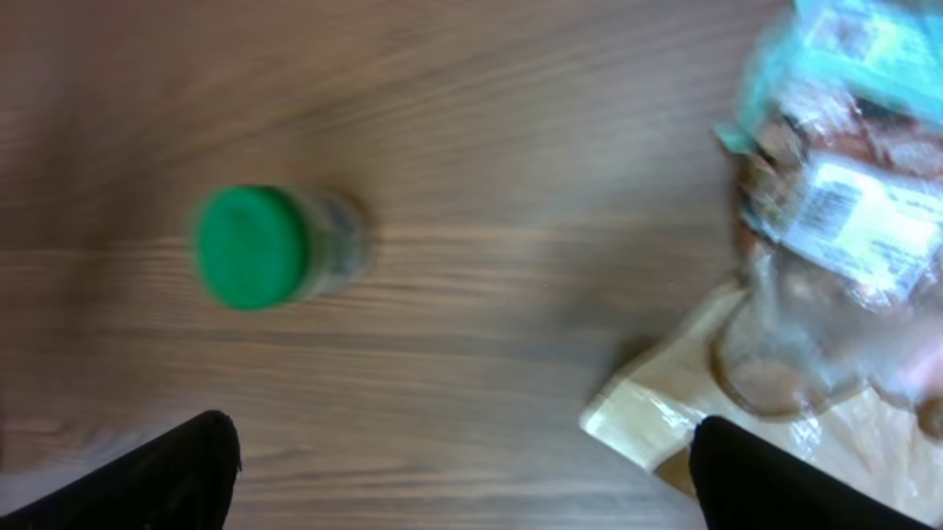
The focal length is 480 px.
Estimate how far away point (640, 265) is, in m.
0.265
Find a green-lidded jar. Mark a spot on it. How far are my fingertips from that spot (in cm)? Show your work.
Where the fingertips would meet: at (466, 438), depth ≈ 9.5 cm
Green-lidded jar: at (280, 237), depth ≈ 23.6 cm
Forward = object depth - fingertip depth = 23.6 - 9.5 = 14.1 cm
Right of the fingertips ≈ -9.2 cm
Down from the fingertips ≈ -4.7 cm
Straight-line distance = √(forward² + right² + down²) = √(14.1² + (-9.2)² + (-4.7)²) = 17.5 cm
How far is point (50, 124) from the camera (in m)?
0.399
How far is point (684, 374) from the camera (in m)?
0.243
